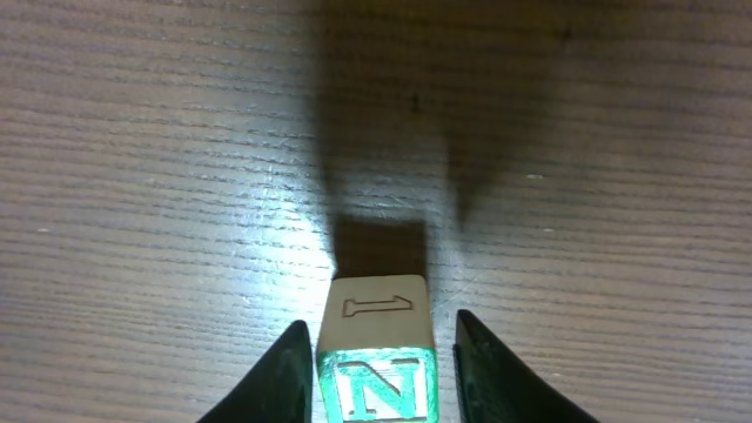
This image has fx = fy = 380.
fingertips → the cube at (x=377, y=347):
0.005 meters
